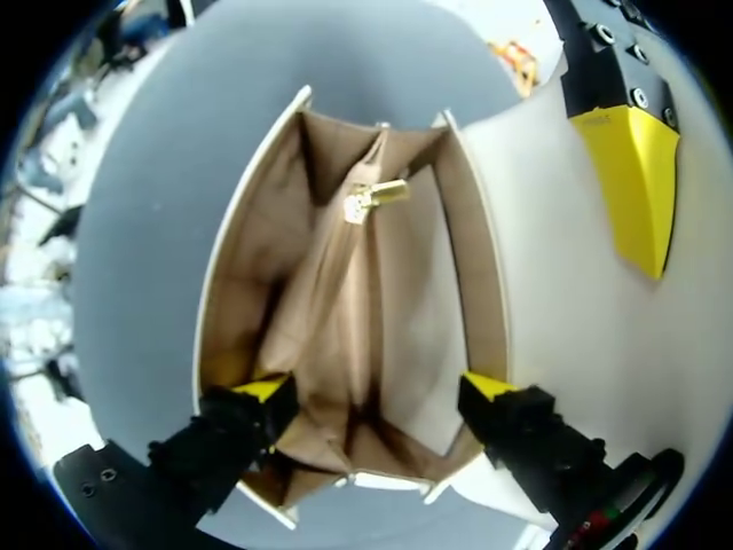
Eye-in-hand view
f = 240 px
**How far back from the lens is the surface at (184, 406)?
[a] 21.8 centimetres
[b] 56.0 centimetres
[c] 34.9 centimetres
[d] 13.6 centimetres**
d

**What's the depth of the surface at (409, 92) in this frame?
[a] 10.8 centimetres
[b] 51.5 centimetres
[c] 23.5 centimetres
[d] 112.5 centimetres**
c

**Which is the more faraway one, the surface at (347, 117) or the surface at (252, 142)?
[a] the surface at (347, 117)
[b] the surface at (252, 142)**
a

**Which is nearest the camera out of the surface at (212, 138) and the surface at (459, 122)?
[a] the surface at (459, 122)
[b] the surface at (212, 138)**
b

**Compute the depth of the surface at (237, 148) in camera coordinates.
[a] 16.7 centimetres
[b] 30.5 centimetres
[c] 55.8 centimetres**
a

